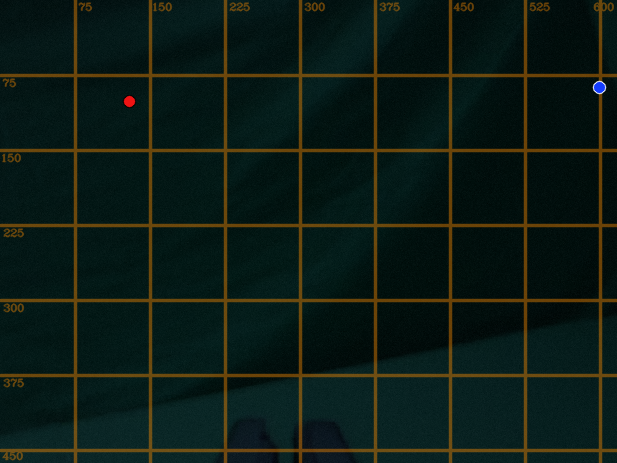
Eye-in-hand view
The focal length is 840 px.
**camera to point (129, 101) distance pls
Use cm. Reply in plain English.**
Around 68.4 centimetres.

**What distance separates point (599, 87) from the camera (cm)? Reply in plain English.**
Looks like 66.7 centimetres.

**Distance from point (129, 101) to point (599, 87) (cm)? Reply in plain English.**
Looks like 37.5 centimetres.

